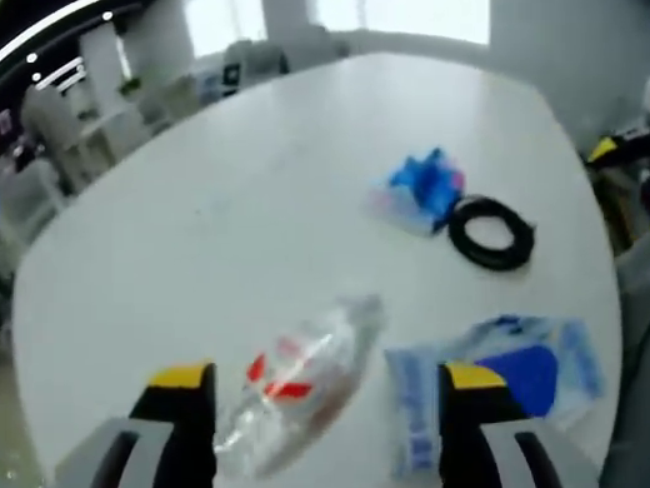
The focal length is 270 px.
For this image, determine the depth of the spot at [288, 36].
[1] 109.5 centimetres [2] 50.3 centimetres
1
If I drew a straight line from the spot at [288, 36] to the spot at [145, 304], how long would it be?
[1] 144.7 centimetres [2] 80.4 centimetres [3] 44.7 centimetres [4] 260.5 centimetres
1
Distance of the spot at [266, 339] relative to the spot at [498, 313]?
[1] 39.1 centimetres [2] 21.6 centimetres
2
